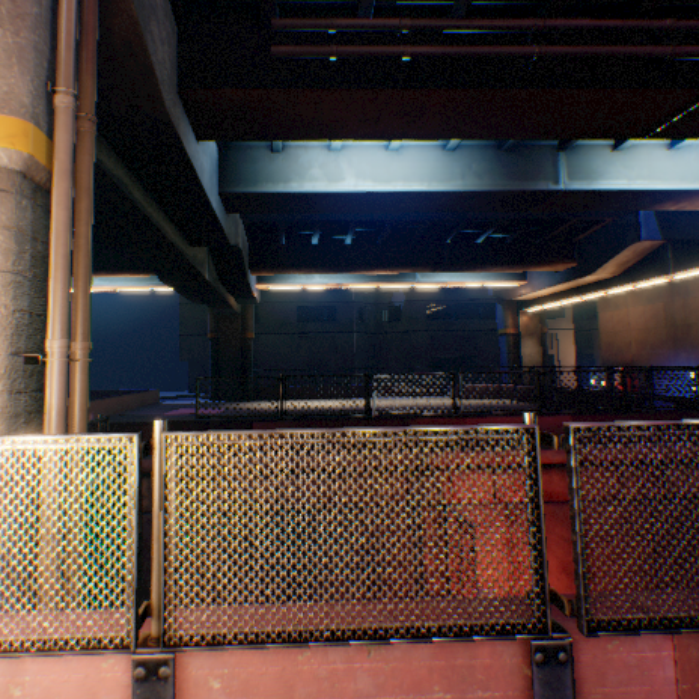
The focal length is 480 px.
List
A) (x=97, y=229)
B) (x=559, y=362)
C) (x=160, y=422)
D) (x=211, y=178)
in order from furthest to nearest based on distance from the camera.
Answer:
(x=559, y=362) → (x=97, y=229) → (x=211, y=178) → (x=160, y=422)

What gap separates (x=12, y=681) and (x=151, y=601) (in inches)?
35.0

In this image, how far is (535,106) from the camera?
9980 millimetres

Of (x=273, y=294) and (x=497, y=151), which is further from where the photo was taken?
(x=273, y=294)

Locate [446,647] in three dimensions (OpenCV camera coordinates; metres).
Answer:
(0.56, 1.76, 3.09)

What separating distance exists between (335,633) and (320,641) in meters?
0.10

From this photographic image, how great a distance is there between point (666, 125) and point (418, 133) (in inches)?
218

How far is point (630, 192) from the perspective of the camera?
51.5ft

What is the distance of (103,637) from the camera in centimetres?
265

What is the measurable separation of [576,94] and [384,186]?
5.94 metres

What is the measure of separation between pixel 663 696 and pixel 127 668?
3.20m

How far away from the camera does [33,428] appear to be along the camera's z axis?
15.6 feet

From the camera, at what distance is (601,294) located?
1117 inches

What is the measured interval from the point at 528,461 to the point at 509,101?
29.7ft

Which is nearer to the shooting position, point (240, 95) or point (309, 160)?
point (240, 95)

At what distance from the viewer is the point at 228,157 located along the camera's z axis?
45.6 feet

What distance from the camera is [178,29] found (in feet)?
27.9

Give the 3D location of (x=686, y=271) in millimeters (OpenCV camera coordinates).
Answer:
(14452, -3515, 22326)

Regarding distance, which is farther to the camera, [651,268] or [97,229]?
[651,268]

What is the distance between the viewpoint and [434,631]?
115 inches

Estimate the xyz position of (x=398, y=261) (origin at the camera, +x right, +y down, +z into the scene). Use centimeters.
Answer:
(250, -485, 2597)

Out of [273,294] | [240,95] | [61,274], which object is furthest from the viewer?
[273,294]

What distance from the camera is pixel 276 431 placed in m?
2.77
